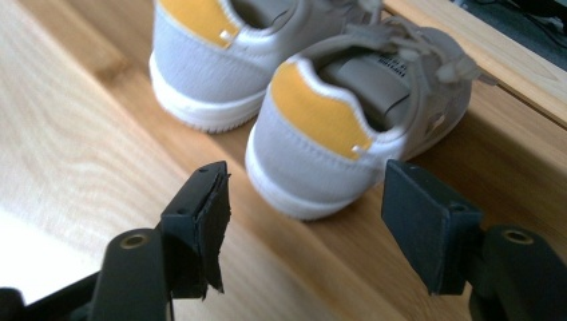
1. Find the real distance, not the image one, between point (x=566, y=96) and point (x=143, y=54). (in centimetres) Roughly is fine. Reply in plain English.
The distance from point (x=566, y=96) to point (x=143, y=54) is 31 cm.
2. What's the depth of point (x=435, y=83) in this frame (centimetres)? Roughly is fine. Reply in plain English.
From the lens, point (x=435, y=83) is about 12 cm away.
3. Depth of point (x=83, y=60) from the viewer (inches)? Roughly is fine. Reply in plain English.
From the viewpoint of this photo, point (x=83, y=60) is 7 in away.
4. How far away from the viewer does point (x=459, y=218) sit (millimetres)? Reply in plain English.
From the viewpoint of this photo, point (x=459, y=218) is 67 mm away.
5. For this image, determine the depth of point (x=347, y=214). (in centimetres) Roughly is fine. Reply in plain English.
From the lens, point (x=347, y=214) is about 15 cm away.
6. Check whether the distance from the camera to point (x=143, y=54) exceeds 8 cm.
Yes.
